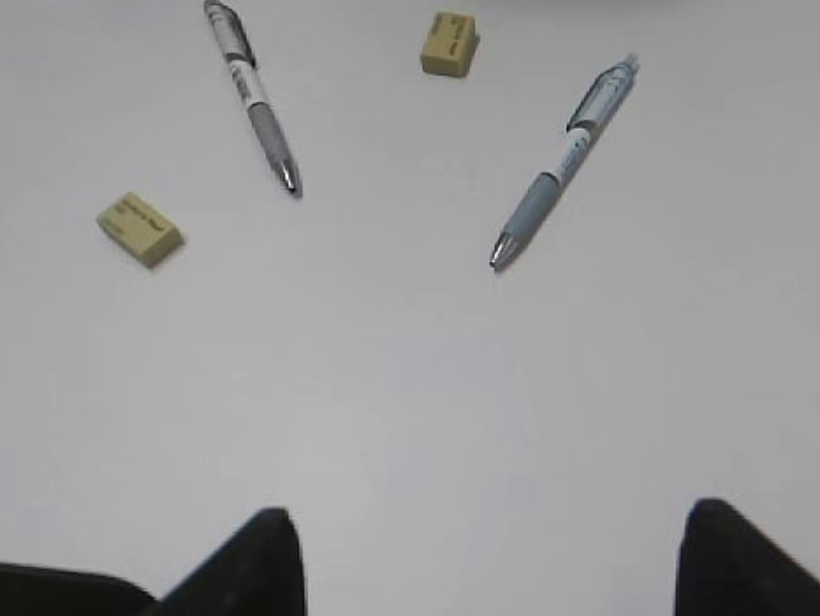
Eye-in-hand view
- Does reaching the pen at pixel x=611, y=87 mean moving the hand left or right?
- right
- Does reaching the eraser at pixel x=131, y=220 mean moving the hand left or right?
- left
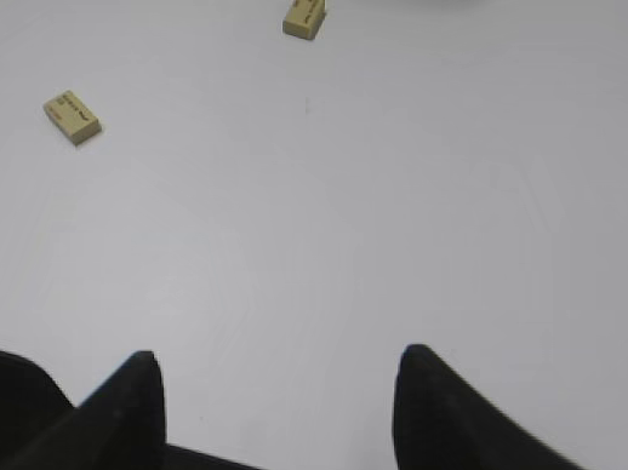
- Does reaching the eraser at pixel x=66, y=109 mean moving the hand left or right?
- left
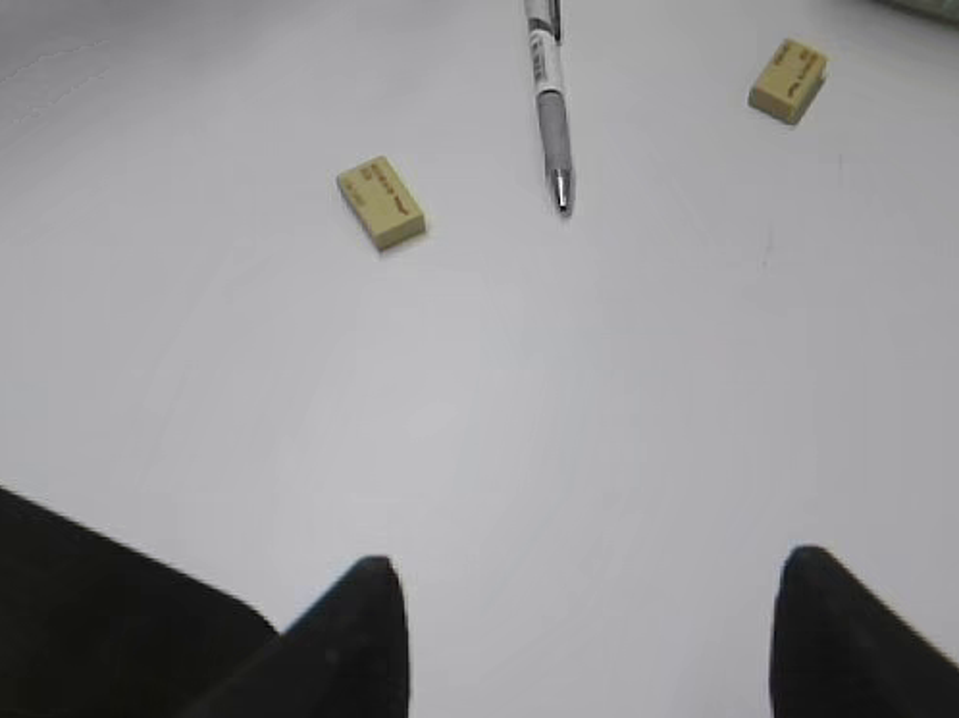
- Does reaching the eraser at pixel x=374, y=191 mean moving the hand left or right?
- left
